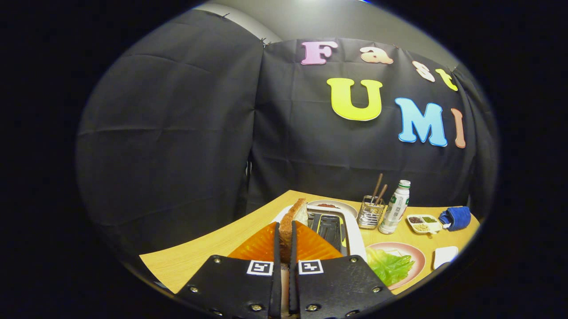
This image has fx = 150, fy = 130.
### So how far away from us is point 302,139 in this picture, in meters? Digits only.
0.791

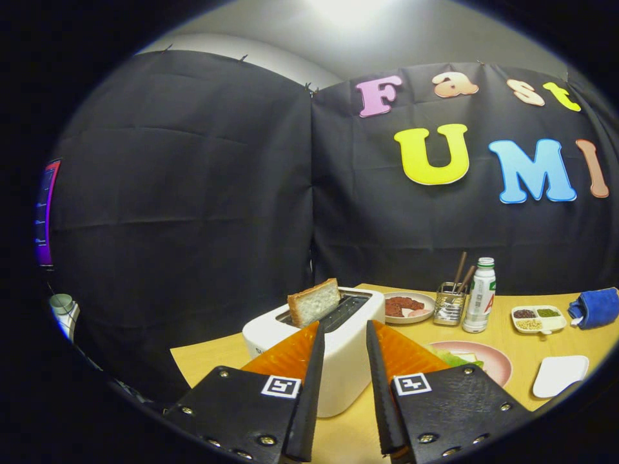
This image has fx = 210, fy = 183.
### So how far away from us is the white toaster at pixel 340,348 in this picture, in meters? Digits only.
0.173

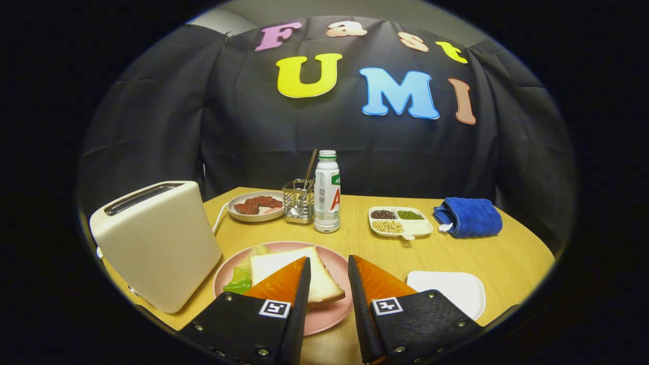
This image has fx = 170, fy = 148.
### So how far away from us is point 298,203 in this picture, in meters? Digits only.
0.435

